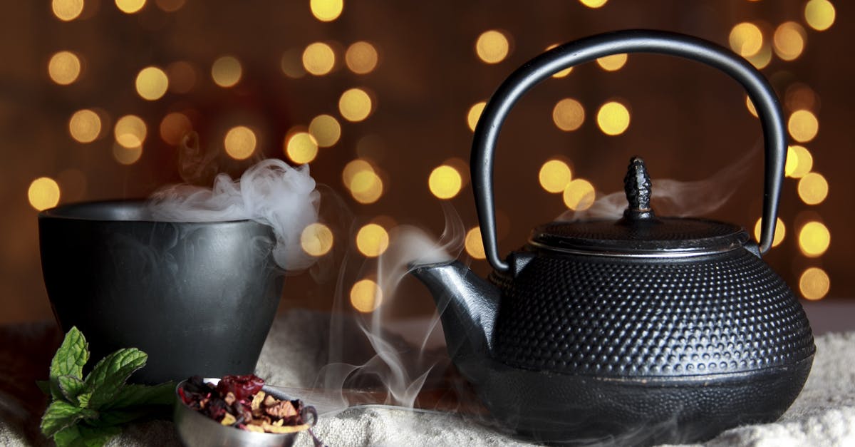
the teapot spout distance to camera:
608 mm.
the black ceramic cup camera depth:
606 mm.
real distance the teapot lid @ <640, 229> to the black cast iron teapot @ <628, 298>:
43 mm.
depth of the black cast iron teapot:
581 mm.
the teapot lid distance to camera:
611 mm.
the spot at <603, 261> to the teapot arched handle @ <611, 48> dist:
93 mm.
the teapot arched handle depth:
599 mm.
